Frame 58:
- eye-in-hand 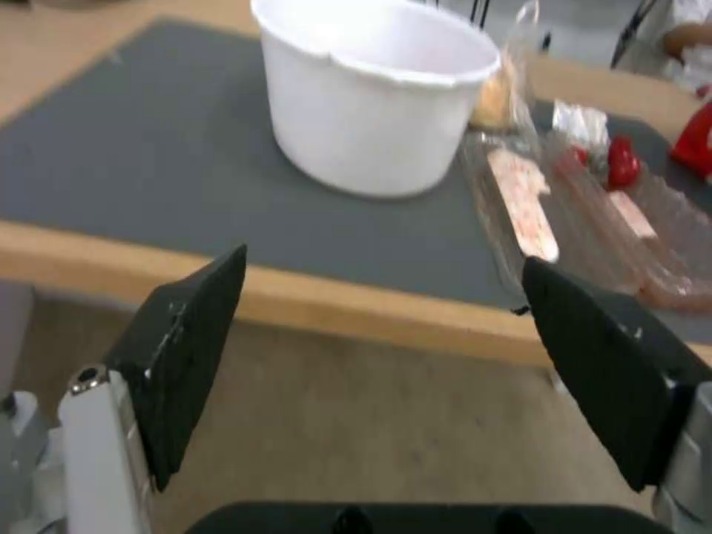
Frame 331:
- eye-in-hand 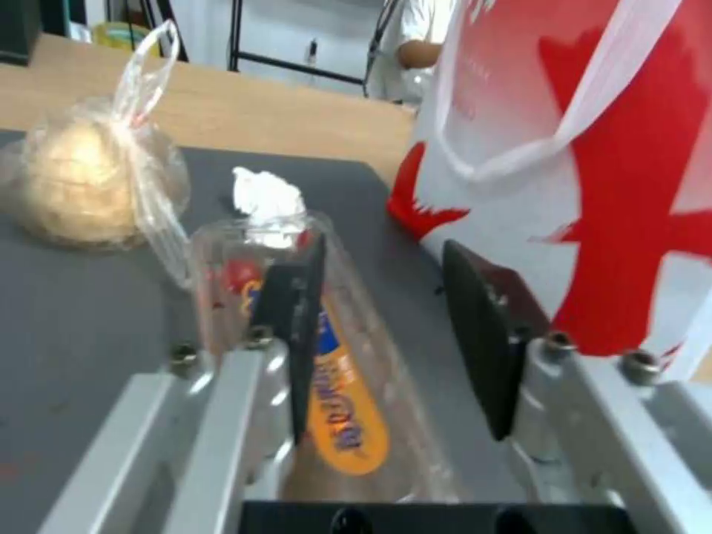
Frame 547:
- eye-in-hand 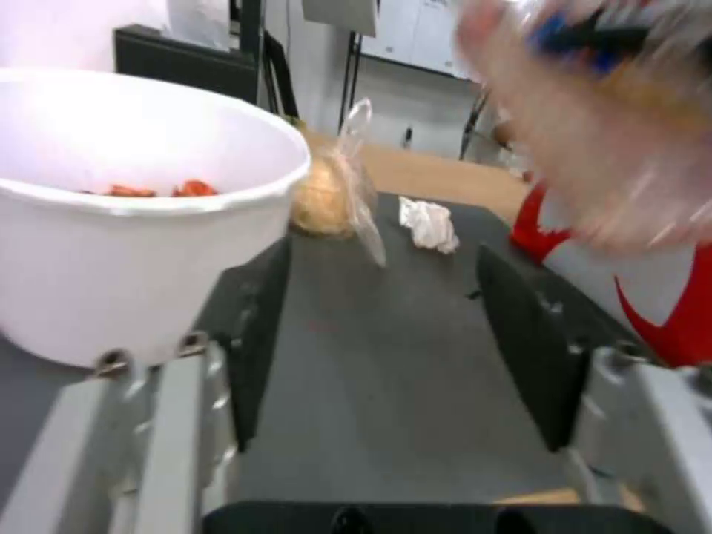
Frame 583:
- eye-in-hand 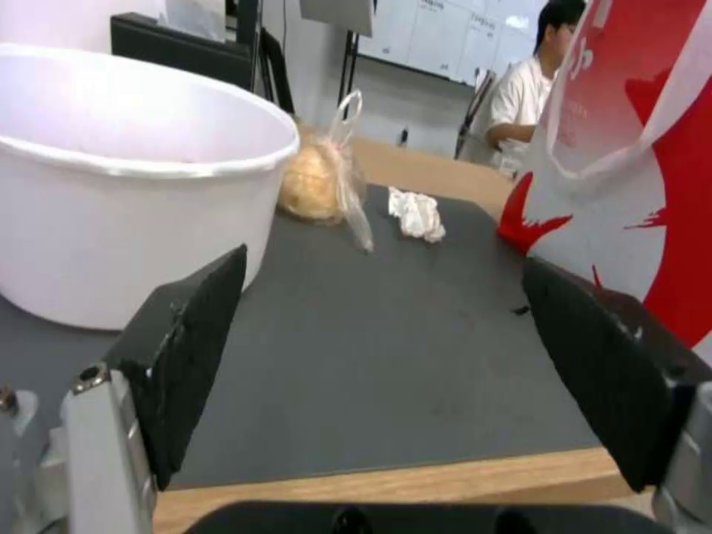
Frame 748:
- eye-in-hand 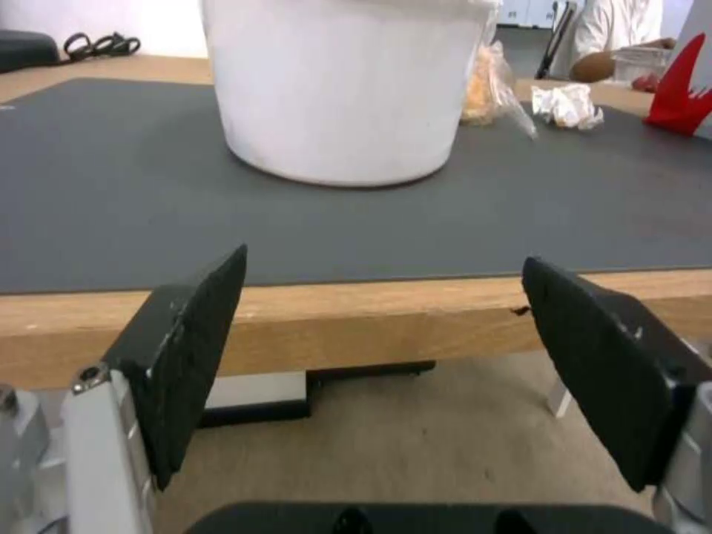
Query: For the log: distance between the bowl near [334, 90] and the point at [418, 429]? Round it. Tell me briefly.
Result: approx 1.01 m
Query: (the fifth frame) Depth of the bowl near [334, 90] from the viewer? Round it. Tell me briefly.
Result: 0.20 m from the camera.
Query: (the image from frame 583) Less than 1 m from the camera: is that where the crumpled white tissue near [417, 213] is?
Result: yes
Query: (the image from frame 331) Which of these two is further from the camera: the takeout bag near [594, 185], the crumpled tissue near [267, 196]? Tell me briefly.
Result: I'd go with the crumpled tissue.
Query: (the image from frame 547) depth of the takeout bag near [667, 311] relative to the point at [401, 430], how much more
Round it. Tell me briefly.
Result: Around 0.11 m deeper.
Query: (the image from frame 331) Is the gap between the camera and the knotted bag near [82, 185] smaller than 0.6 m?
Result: yes
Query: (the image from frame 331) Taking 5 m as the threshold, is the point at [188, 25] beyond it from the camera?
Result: no
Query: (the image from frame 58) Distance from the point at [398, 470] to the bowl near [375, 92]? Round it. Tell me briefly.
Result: Around 0.86 m, point to point.
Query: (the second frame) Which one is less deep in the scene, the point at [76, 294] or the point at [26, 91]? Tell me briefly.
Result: The point at [76, 294] is nearer the lens.
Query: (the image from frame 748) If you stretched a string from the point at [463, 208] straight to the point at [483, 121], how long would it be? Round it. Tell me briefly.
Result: That's roughly 0.20 m.
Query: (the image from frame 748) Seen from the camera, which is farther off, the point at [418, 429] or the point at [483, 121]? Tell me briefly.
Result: The point at [418, 429] lies farther out.
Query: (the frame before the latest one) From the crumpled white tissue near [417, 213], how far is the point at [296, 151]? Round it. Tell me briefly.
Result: About 0.22 m, straight-line.
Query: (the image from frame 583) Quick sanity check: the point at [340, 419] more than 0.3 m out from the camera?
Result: no
